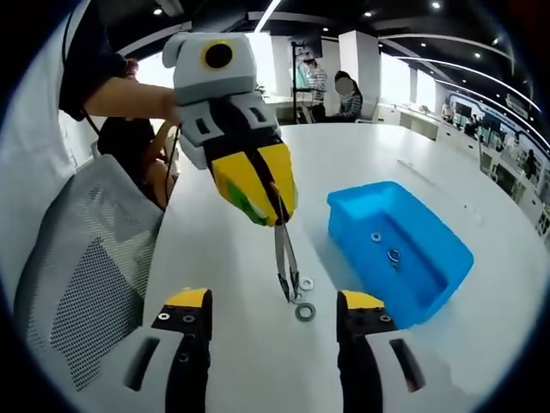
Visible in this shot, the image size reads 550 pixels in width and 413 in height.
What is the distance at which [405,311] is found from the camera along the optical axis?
10.1cm

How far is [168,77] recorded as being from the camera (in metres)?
2.532

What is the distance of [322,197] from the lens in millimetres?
294

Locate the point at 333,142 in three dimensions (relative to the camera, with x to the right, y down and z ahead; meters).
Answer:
(0.181, -0.217, 0.526)

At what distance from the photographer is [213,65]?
0.358 ft

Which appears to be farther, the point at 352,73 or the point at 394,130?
the point at 352,73

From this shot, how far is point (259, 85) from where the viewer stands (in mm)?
2667

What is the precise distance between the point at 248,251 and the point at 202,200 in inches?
6.17

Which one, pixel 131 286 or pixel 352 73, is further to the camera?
pixel 352 73

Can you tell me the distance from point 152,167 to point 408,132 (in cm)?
134.2

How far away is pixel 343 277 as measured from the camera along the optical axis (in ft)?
0.578

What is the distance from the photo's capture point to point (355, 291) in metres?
0.161

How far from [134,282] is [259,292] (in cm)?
17.9

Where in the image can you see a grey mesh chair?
(87, 259)

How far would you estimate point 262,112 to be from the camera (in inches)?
5.37

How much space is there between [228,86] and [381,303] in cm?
19.9

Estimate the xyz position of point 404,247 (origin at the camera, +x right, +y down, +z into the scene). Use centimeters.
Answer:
(16.8, 4.7, 19.1)

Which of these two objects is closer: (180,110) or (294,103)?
(180,110)
